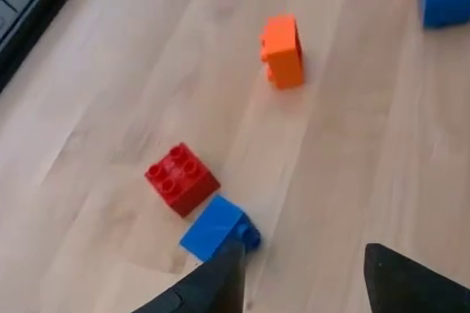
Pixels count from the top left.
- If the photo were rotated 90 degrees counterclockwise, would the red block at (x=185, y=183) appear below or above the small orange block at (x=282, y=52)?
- below
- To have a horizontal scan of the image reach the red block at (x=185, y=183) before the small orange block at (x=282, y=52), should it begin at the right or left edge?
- left
